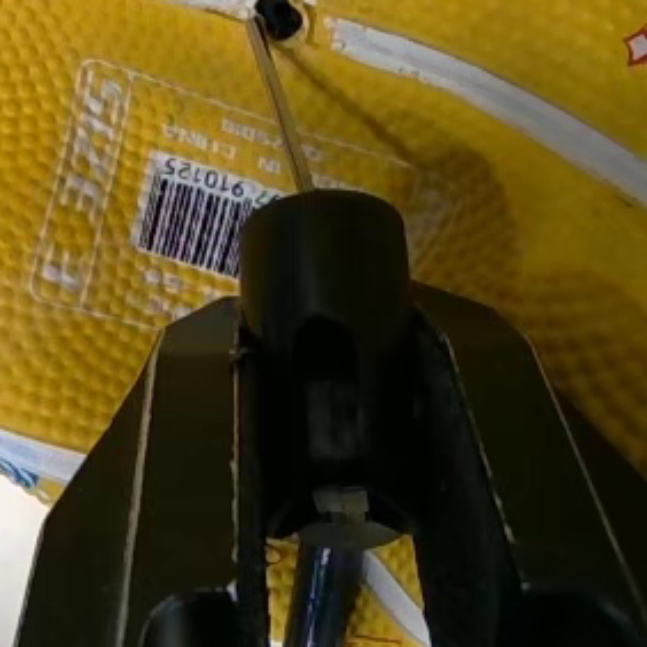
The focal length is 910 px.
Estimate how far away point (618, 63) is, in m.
0.086
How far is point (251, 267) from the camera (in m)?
0.094
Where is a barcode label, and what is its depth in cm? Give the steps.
Pixel: (196, 212)
Edge pixels: (189, 265), (218, 171)
Size in pixels = √((218 − 189)² + (265 − 171)²) = 98 px
Real size ≈ 1.2 cm
Distance from the camera = focal length × real size / size in pixels = 910 × 1.2 / 98 = 11.1 cm
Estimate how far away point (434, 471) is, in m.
0.079
